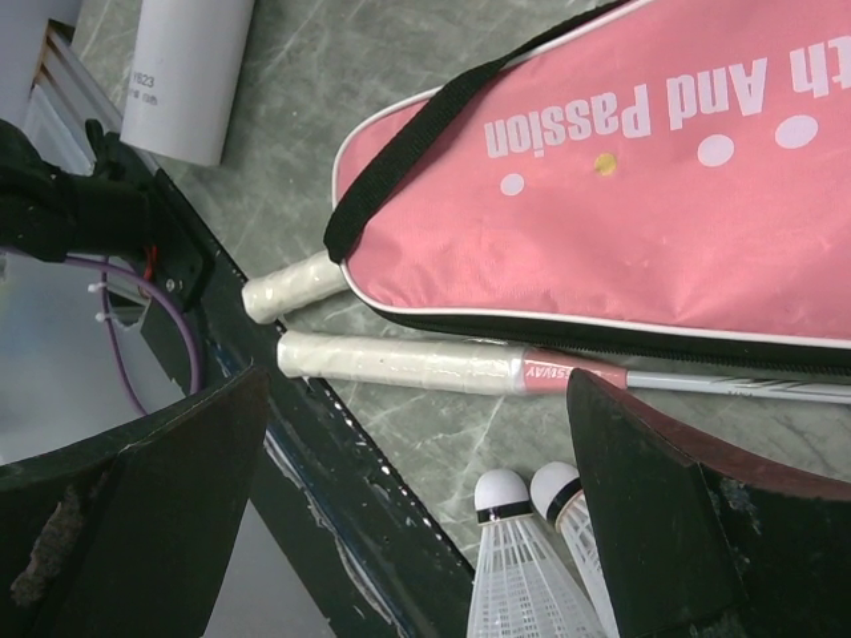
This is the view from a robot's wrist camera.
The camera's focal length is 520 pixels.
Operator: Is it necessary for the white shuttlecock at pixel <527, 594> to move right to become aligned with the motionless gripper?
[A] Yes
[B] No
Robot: B
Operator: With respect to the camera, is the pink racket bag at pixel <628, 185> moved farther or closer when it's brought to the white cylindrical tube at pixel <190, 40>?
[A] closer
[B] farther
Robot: B
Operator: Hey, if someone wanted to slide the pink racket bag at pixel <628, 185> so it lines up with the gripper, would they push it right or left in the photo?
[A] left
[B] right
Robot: A
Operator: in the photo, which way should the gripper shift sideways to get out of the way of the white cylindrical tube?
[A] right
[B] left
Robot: A
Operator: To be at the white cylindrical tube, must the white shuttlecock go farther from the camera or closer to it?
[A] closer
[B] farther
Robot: B
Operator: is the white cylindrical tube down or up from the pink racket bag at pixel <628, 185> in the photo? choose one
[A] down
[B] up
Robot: B
